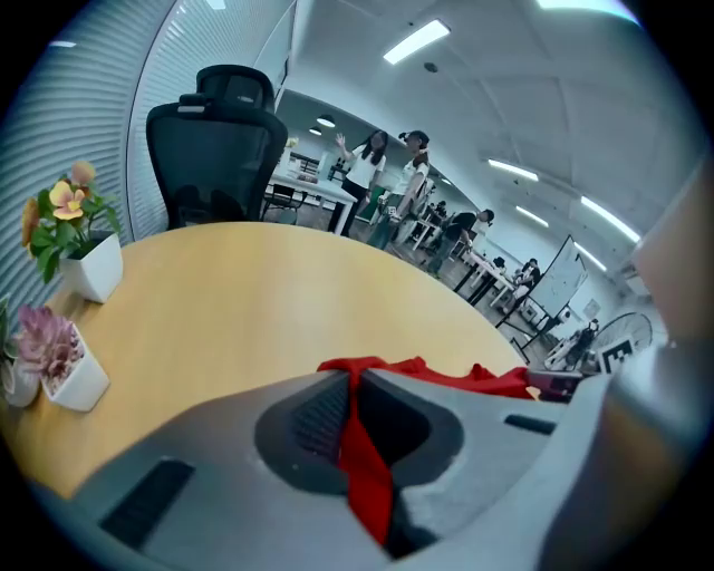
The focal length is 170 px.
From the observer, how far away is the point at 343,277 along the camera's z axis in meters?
0.330

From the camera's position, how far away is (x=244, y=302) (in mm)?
191

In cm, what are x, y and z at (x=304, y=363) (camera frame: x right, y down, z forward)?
(-5.2, 8.2, 16.4)

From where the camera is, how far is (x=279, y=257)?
29.9 cm

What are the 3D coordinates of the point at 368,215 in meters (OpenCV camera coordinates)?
(0.376, -1.776, 4.098)

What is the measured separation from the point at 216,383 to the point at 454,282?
155.00 inches

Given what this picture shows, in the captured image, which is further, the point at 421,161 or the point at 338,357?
the point at 421,161

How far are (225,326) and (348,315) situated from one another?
0.532ft

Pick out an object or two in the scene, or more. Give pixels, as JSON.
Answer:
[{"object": "black office chair", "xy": [218, 139]}]

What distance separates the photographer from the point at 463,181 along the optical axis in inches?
148.98

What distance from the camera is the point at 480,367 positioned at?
0.768 feet

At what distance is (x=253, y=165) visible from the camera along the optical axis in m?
0.377

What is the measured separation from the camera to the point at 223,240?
0.270 m

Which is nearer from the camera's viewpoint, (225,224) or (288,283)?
(288,283)

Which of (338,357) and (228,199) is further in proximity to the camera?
(228,199)

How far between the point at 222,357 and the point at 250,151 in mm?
512

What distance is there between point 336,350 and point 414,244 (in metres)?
4.505

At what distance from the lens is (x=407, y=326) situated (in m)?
0.284
